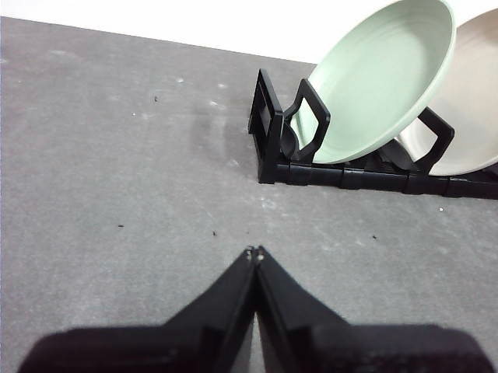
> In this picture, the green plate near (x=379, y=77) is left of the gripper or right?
Right
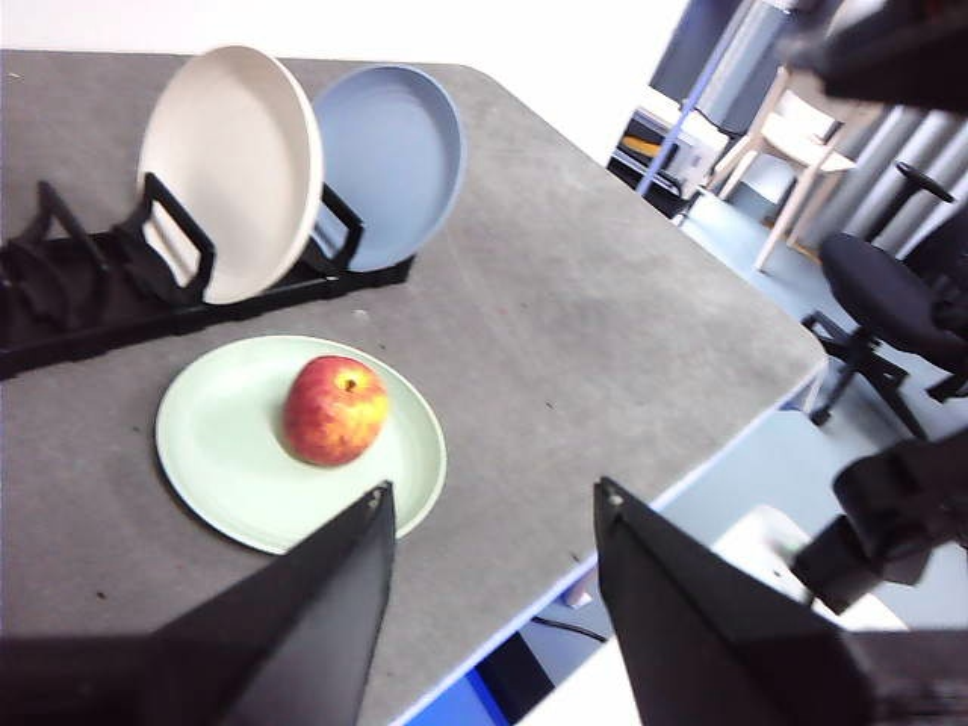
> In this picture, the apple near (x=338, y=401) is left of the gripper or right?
Left
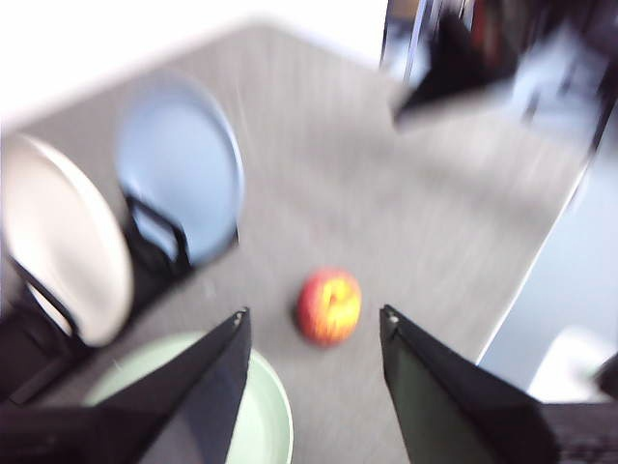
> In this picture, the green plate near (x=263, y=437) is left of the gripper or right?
Left
